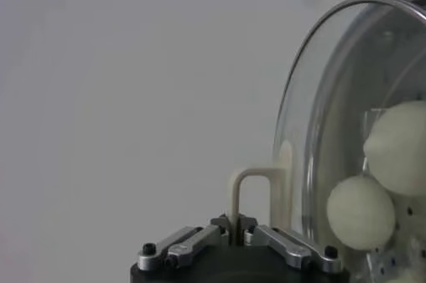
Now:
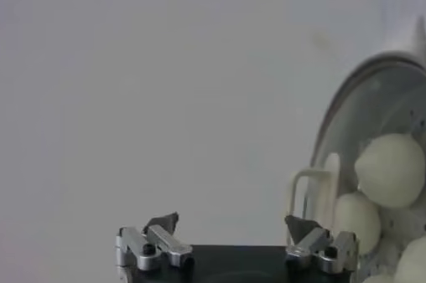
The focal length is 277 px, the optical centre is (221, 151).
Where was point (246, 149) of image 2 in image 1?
[227, 127]
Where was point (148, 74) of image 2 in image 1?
[102, 53]
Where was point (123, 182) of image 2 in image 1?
[93, 183]
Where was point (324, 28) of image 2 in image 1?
out of view
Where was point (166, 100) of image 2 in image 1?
[128, 81]
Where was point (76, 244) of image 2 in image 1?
[52, 256]
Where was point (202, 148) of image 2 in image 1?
[177, 133]
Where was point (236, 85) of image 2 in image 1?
[207, 54]
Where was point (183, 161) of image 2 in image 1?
[157, 150]
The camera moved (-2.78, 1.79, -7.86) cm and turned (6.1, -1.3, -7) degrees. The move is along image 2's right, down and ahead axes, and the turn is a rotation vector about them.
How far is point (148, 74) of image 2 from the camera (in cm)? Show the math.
In image 1: (102, 53)
Lens distortion: small
With the camera's turn undone = (102, 53) rotated by (-6.1, 1.3, 7) degrees = (124, 73)
Shift in x = 124 - 148 = -24 px
Pixels from centre = 124 - 221 = -97 px
Depth = (focal length * move right - pixels from centre * move ahead) / shift = (277 * (-2.78) - (-97) * (-7.86)) / (-24) = (-770.06 - 762.42) / (-24) = -1532.48 / (-24) = 63.9 cm
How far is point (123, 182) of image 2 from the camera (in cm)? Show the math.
In image 1: (93, 183)
Lens distortion: small
With the camera's turn undone = (93, 183) rotated by (-6.1, 1.3, 7) degrees = (94, 197)
Shift in x = 94 - 123 = -29 px
Pixels from centre = 94 - 221 = -127 px
Depth = (focal length * move right - pixels from centre * move ahead) / shift = (277 * (-2.78) - (-127) * (-7.86)) / (-29) = (-770.06 - 998.22) / (-29) = -1768.28 / (-29) = 61.0 cm
